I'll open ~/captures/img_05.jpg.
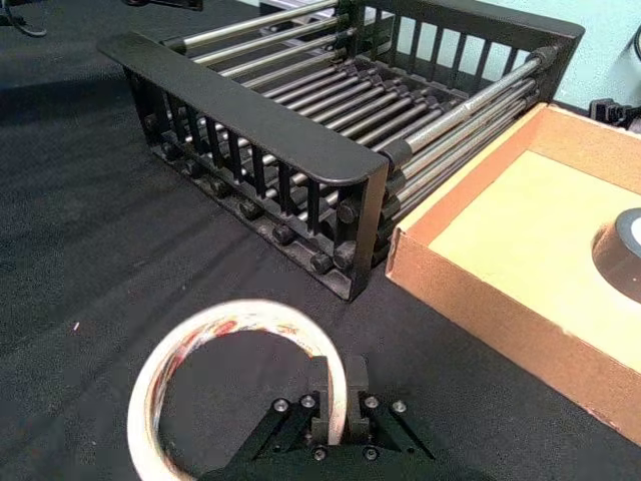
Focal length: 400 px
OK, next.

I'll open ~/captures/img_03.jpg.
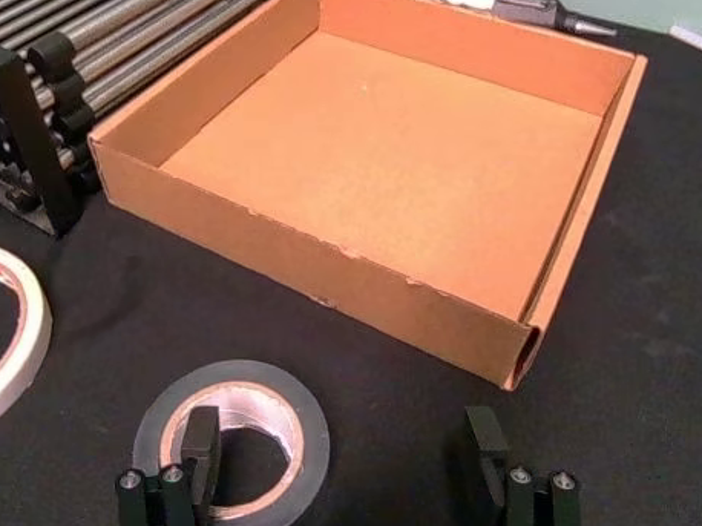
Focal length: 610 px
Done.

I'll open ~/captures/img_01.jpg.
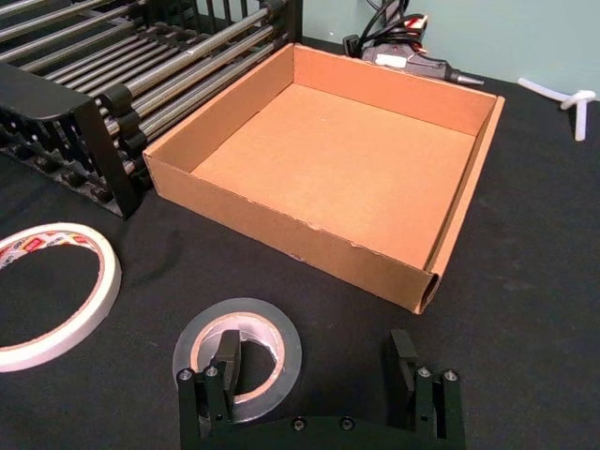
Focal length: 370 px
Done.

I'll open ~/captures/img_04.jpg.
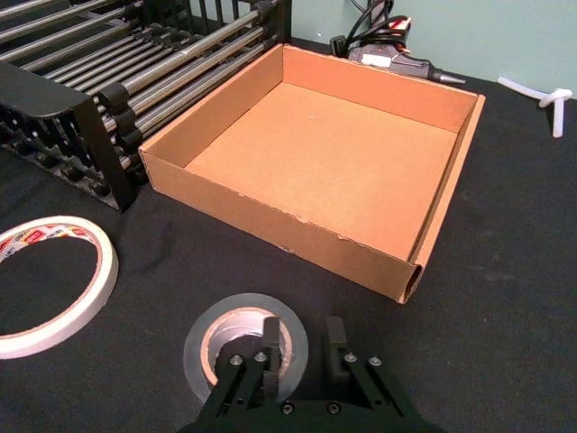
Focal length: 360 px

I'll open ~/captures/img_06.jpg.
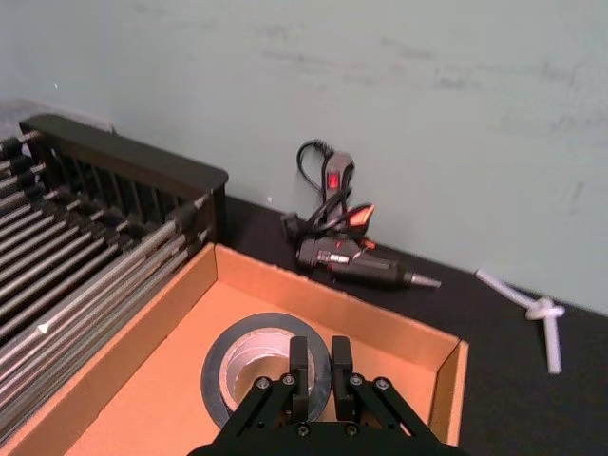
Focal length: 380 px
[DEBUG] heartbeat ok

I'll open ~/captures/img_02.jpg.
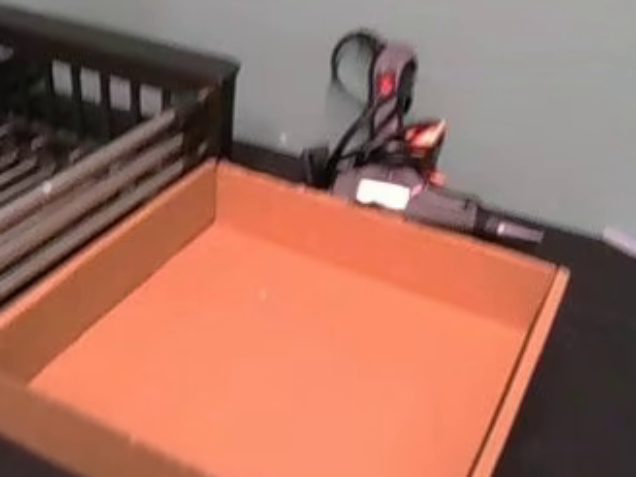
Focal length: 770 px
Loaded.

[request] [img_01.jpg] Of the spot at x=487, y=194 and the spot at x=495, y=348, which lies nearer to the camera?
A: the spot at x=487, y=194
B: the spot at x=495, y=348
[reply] B
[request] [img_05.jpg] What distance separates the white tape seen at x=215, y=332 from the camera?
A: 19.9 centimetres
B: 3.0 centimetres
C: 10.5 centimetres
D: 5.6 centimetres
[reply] A
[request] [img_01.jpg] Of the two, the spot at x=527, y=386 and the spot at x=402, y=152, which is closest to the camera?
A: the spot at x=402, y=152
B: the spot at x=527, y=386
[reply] B
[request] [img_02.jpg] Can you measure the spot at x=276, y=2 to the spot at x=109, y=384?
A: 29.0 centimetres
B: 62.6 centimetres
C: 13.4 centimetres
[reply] A
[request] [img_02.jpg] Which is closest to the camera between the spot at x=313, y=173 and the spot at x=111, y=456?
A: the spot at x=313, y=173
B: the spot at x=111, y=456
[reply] B
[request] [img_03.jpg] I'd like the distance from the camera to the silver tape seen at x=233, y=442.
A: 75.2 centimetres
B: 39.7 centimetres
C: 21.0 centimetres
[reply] C
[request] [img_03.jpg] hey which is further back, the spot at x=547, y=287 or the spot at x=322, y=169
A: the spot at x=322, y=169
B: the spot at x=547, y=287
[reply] A
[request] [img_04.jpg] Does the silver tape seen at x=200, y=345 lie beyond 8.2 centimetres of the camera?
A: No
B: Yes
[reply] B
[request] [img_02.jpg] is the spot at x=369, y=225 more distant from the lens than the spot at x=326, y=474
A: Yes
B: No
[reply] A
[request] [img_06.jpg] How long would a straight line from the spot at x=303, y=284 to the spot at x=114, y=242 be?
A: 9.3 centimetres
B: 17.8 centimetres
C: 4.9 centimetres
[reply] B
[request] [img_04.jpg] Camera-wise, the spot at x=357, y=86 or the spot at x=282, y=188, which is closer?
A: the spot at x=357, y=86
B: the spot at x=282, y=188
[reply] B
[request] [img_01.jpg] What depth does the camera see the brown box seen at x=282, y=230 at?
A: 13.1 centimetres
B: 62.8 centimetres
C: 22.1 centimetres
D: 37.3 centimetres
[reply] C
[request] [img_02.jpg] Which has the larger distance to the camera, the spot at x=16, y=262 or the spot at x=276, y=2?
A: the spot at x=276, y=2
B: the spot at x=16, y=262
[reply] A
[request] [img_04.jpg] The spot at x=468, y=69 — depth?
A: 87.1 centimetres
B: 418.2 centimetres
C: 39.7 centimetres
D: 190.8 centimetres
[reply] C
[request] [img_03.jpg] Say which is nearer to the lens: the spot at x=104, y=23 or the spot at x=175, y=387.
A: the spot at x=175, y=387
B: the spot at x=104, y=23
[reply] A
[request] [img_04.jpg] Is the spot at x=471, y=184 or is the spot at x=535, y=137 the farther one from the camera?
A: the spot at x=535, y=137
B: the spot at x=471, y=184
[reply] A
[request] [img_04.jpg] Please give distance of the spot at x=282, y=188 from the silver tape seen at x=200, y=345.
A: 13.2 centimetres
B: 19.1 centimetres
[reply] A
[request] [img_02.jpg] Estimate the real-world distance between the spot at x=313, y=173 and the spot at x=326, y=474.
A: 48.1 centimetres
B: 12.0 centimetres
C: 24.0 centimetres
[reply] C
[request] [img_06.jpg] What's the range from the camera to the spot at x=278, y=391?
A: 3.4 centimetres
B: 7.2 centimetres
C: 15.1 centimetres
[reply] C
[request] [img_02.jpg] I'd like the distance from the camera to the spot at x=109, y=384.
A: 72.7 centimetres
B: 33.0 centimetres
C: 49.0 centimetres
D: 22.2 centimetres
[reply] B
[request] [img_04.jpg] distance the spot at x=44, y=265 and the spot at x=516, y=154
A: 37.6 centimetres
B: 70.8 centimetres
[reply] A
